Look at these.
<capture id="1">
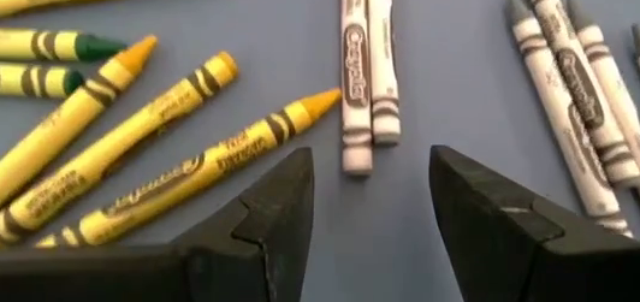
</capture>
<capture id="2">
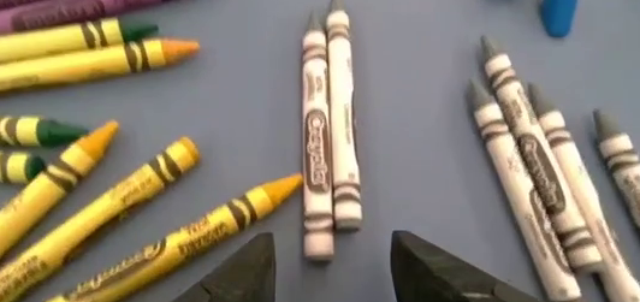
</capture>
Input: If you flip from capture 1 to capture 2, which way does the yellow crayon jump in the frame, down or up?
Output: Down
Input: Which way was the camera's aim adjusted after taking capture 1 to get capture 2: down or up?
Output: Up
